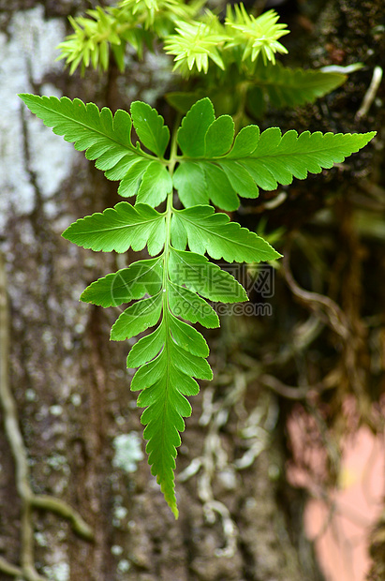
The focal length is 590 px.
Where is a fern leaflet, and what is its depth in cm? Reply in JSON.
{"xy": [178, 237], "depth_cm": 21.1}
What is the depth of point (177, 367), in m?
0.20
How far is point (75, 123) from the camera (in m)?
0.20
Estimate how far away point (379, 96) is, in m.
0.26
